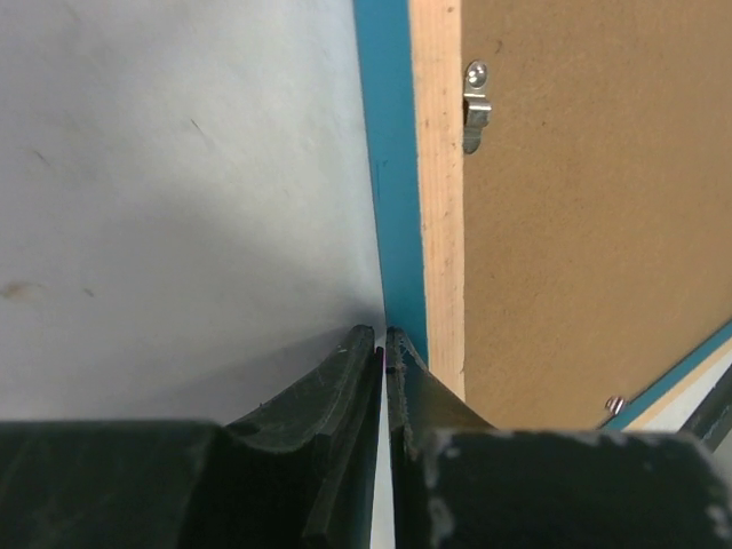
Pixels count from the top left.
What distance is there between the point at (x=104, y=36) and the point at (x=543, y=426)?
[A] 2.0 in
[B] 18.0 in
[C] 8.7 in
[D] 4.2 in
C

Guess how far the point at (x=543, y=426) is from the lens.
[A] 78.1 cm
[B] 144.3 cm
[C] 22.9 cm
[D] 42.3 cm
C

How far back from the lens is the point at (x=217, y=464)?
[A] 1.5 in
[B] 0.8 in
A

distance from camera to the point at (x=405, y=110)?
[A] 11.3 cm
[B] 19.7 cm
A

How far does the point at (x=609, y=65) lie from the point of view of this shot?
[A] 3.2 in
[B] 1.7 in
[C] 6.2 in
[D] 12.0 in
C

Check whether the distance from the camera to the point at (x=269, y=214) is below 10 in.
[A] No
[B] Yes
B

